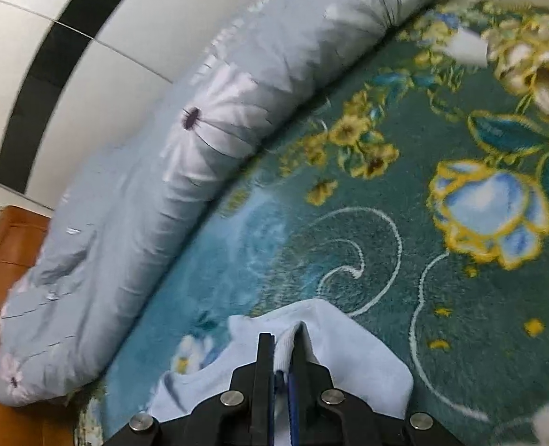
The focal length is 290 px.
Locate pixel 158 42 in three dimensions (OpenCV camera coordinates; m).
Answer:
(-0.583, -0.960, 1.189)

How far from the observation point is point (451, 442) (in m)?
0.05

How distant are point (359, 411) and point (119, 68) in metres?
1.67

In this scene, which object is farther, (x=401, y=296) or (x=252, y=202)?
(x=252, y=202)

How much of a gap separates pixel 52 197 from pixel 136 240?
5.339 ft

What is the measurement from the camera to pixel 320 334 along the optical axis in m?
0.17

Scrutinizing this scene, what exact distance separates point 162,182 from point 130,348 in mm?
309

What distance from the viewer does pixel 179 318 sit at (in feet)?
1.15

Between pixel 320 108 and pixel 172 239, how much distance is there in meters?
0.27

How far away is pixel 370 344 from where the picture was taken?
0.497ft

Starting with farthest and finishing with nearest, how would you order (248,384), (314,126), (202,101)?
1. (202,101)
2. (314,126)
3. (248,384)

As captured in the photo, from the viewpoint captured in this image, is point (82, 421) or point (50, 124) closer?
point (82, 421)

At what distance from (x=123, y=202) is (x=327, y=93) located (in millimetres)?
477

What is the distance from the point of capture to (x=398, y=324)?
154 millimetres

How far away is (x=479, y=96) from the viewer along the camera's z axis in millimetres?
167

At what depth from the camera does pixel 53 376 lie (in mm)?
511

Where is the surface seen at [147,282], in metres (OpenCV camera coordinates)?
(-0.205, 0.090, 0.423)

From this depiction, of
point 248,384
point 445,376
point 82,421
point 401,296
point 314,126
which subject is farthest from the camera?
point 82,421

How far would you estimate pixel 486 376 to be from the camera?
0.10 m

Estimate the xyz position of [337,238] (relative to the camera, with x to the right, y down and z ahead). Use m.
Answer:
(0.048, 0.011, 0.218)

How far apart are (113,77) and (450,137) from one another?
5.243 ft

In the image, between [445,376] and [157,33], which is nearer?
[445,376]

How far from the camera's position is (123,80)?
1.25 meters
